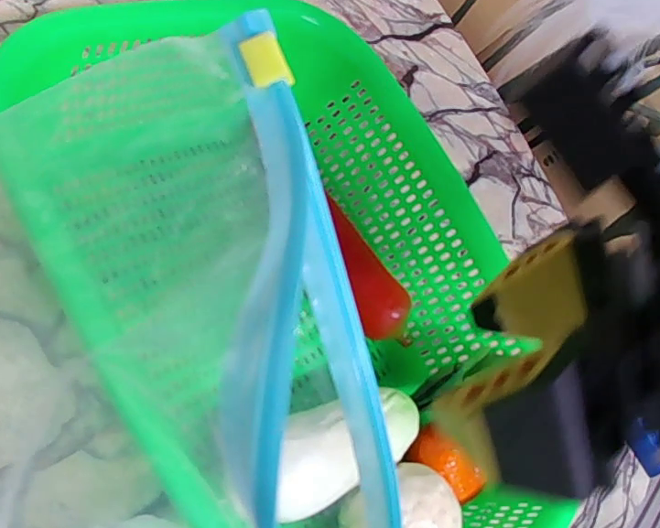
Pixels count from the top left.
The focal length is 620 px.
The depth of pixel (x=659, y=517) is 60 centimetres.
The depth of pixel (x=464, y=320) is 40 centimetres.
The estimated depth of pixel (x=330, y=196) from the camera is 42 centimetres.
The distance of pixel (x=15, y=369) from pixel (x=464, y=320) is about 27 centimetres.
